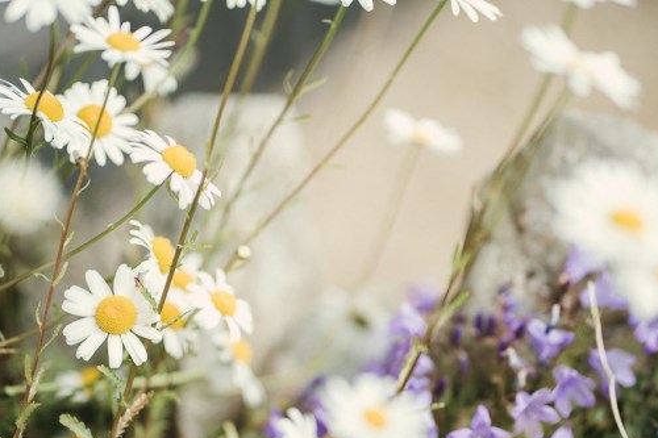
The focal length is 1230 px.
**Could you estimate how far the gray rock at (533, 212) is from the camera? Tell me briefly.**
67.3 cm from the camera.

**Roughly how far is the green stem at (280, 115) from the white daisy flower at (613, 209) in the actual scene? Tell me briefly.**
Around 13.5 cm, point to point.

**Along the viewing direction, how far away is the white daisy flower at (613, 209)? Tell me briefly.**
40.3 cm or so.

